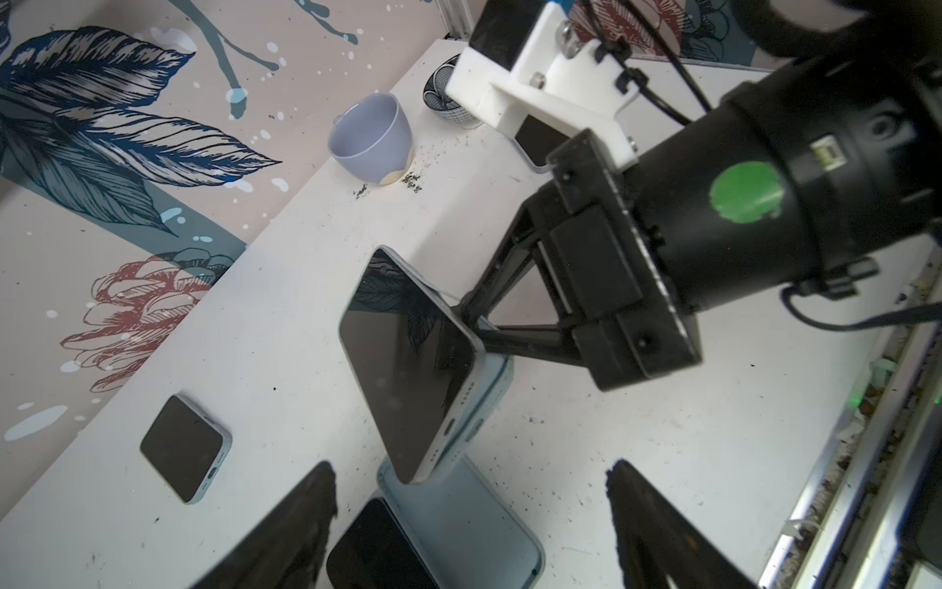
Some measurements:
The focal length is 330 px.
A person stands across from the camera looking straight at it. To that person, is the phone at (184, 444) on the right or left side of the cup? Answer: right
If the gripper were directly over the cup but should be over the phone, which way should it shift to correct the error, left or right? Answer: left
